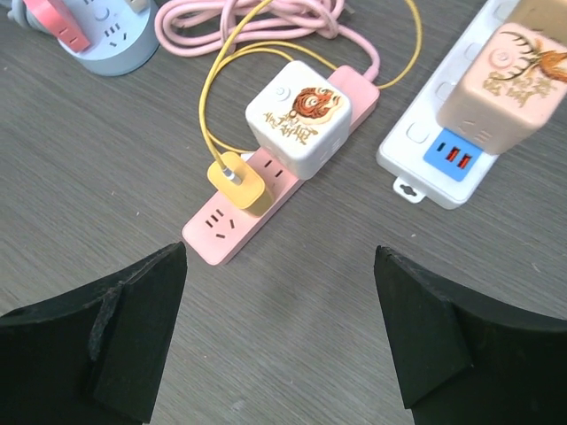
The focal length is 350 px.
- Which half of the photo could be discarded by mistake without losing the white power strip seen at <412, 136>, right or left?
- left
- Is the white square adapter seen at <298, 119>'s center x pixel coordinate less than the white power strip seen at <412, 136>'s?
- yes
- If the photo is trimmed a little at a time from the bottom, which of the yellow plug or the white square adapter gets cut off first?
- the yellow plug
